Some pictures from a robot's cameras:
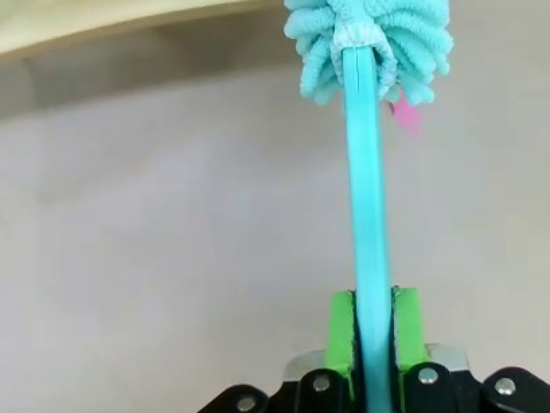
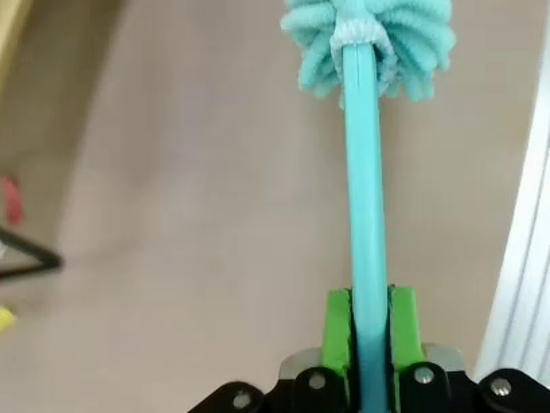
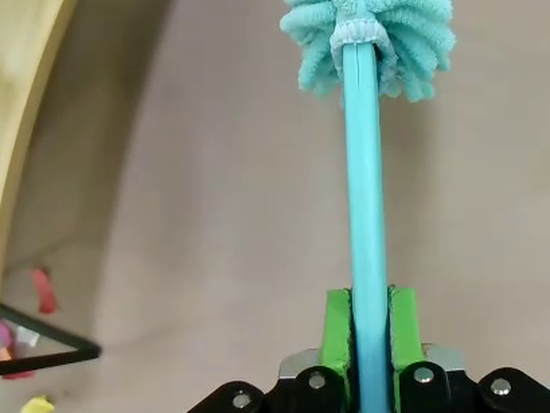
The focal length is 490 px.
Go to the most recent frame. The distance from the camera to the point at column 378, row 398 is 12.8 cm.
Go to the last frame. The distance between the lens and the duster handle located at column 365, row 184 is 13.7 cm.
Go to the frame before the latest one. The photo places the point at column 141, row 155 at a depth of 43.6 cm.
